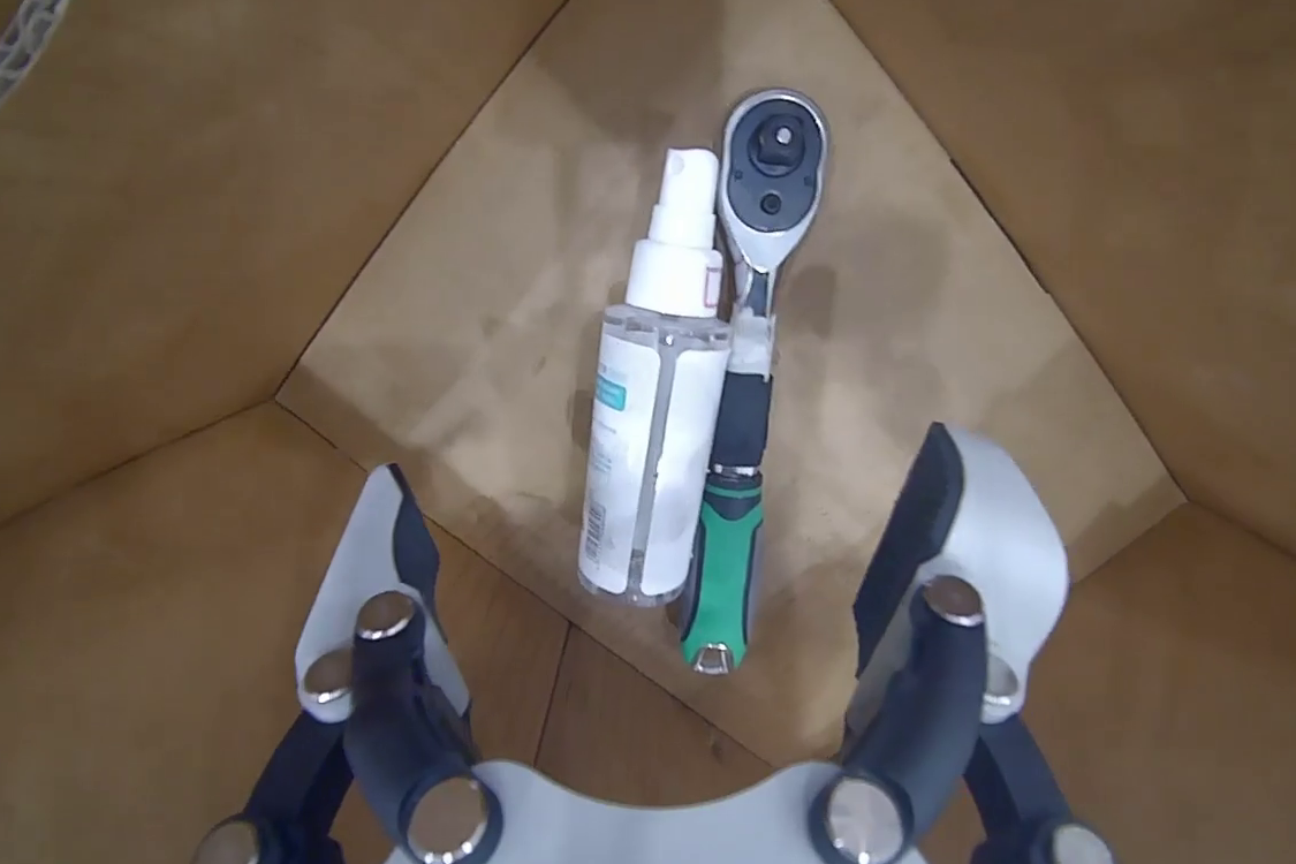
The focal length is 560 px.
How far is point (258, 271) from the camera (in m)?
0.133
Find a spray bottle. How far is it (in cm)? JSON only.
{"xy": [666, 347], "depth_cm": 15.8}
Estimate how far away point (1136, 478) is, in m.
0.218
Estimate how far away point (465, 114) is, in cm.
16.4
